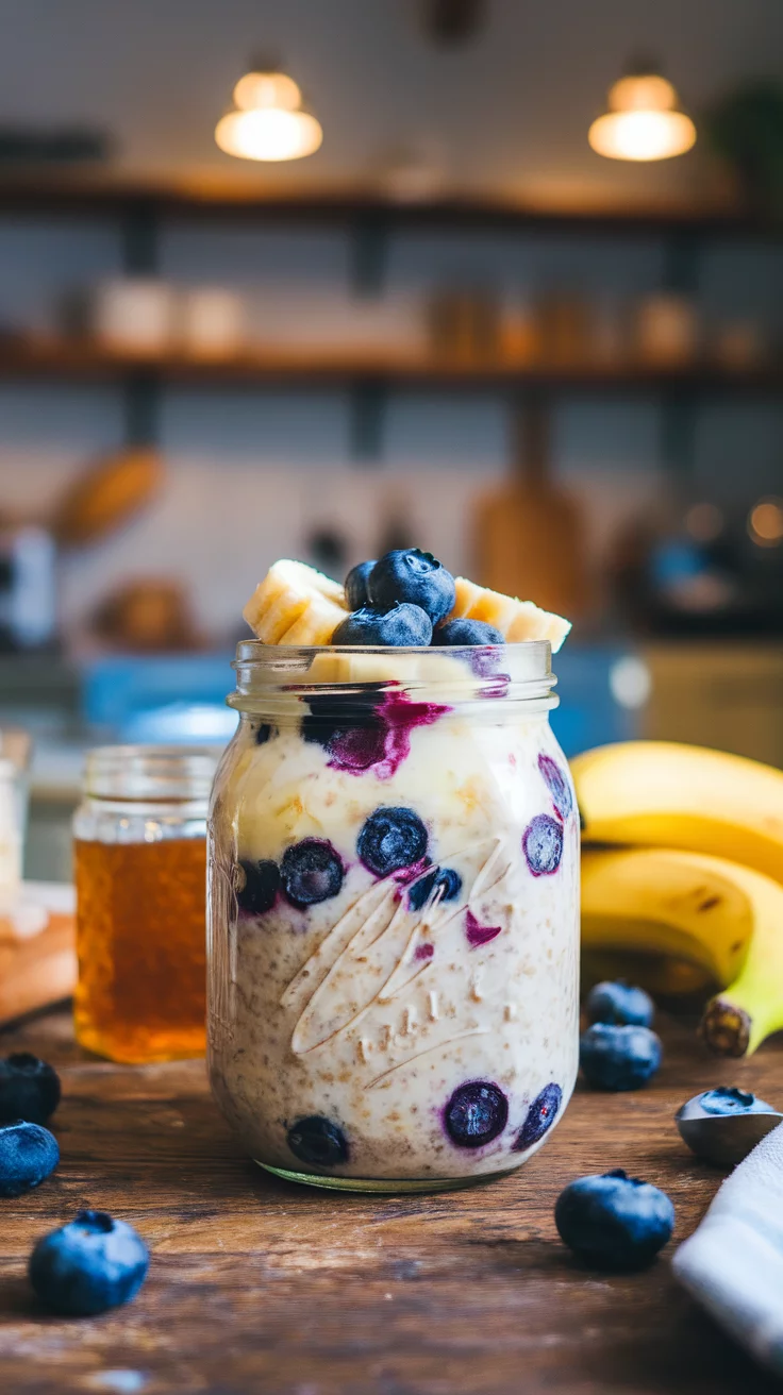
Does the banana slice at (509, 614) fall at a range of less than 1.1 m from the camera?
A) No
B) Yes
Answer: B)
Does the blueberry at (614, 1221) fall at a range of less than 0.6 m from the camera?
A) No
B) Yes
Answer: B)
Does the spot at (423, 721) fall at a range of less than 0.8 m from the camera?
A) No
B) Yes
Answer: B)
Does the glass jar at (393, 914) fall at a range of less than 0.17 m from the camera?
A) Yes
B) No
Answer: B)
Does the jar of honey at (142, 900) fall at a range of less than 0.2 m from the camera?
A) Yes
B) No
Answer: B)
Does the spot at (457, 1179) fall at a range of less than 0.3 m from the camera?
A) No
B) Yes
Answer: A)
